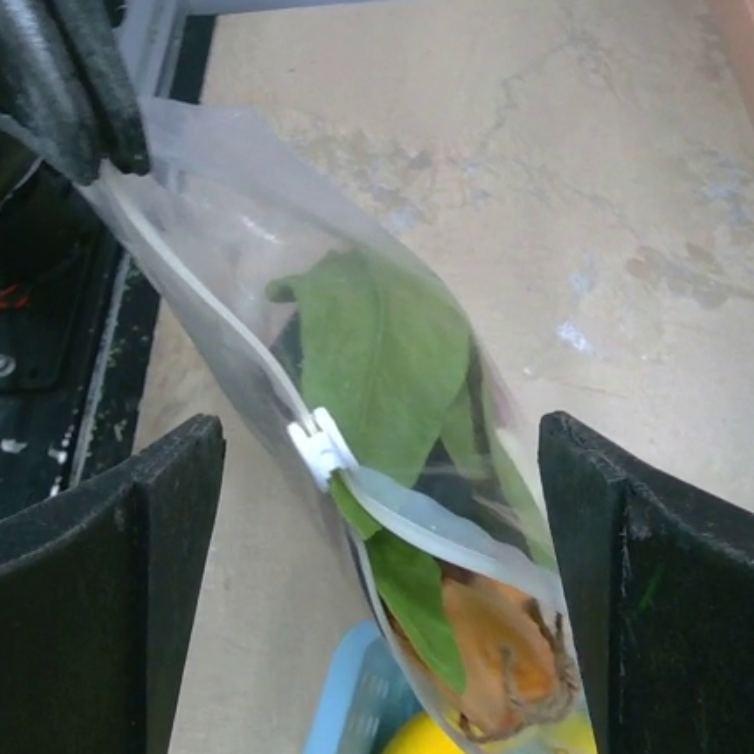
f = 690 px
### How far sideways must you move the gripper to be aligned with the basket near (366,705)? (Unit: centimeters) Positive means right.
-0.6

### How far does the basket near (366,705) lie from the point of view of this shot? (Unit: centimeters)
25.8

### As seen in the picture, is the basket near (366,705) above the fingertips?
no

